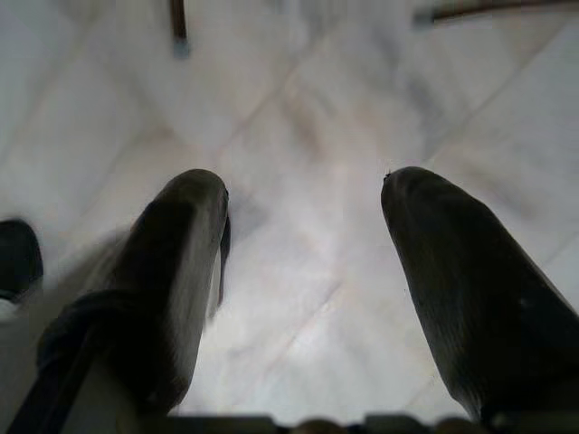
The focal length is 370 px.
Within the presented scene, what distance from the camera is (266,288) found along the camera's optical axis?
0.64 metres

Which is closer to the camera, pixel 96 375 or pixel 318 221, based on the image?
pixel 96 375

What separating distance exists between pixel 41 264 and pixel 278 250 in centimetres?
39.0

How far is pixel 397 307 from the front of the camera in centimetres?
67.2

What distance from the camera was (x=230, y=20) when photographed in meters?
0.59

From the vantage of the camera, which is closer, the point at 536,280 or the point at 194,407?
the point at 536,280

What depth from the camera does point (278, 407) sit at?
26.16 inches

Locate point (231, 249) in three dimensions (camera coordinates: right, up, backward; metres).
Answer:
(-0.095, -0.070, -0.630)

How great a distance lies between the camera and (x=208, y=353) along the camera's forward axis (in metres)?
0.64

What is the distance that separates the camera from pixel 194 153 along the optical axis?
607 mm

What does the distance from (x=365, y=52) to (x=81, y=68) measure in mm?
459

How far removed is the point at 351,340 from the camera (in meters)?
0.67

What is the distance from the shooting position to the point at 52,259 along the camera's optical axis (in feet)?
1.97

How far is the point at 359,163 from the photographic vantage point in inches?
25.18

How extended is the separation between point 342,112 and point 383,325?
1.290ft

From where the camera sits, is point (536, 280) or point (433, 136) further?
point (433, 136)

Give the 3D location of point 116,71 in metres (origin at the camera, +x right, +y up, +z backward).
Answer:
(-0.269, 0.216, -0.580)

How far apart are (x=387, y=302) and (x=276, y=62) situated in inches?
18.31

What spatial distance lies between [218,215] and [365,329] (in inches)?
24.99

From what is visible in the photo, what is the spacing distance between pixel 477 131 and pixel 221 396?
667 mm

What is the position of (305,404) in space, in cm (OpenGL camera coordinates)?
(3.5, -36.3, -66.9)
